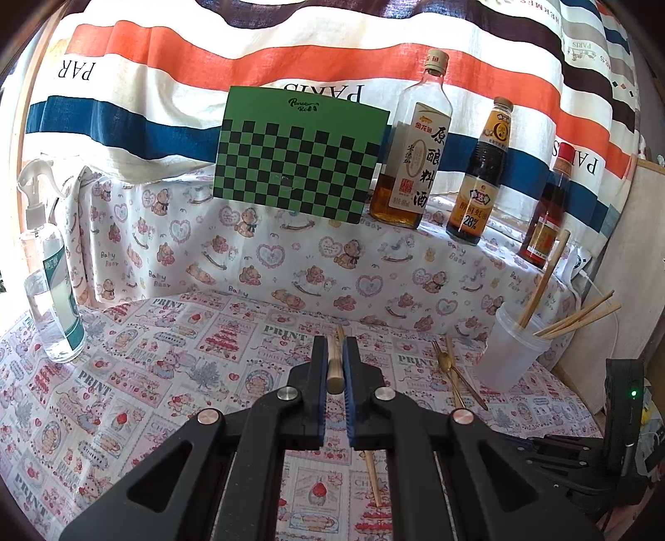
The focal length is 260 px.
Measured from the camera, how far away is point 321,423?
6.6cm

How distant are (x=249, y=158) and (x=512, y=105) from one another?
0.388 meters

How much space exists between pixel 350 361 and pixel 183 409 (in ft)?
0.588

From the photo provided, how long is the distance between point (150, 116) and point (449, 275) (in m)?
0.476

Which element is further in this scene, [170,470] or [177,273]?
[177,273]

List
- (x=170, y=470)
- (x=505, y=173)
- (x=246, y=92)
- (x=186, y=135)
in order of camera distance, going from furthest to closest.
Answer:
1. (x=505, y=173)
2. (x=186, y=135)
3. (x=246, y=92)
4. (x=170, y=470)

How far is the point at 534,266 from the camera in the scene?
0.361 metres

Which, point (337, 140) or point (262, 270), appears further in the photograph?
point (262, 270)

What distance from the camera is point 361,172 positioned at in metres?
0.250

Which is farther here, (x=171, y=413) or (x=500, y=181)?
(x=500, y=181)

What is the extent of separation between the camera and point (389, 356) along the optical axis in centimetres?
31.3

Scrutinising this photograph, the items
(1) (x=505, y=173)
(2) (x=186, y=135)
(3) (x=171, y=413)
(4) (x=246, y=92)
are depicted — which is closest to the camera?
(3) (x=171, y=413)

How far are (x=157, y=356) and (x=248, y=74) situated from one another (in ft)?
1.186

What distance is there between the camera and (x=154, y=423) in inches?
5.97

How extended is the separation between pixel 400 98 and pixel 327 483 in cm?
41.2

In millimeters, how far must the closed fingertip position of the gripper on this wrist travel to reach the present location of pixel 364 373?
41

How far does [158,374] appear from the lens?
19.8 centimetres

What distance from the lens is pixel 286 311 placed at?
0.352 m

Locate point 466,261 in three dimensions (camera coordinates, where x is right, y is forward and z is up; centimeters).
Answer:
(18.8, 32.1, 2.4)

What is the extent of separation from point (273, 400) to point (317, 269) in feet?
0.844

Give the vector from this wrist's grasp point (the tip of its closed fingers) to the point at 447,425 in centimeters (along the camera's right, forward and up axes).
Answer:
(3.4, -7.0, -0.8)

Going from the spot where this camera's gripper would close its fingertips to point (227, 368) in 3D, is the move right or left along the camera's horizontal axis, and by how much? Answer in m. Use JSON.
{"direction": "left", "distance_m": 0.107}

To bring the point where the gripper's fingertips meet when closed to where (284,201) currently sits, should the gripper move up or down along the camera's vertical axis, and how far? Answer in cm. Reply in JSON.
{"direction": "up", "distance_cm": 11.9}

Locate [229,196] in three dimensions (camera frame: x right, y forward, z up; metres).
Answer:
(-0.116, 0.264, 0.093)

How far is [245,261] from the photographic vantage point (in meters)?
0.318

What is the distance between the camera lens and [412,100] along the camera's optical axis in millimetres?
240

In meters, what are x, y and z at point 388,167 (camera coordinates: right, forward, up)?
(0.071, 0.293, 0.138)
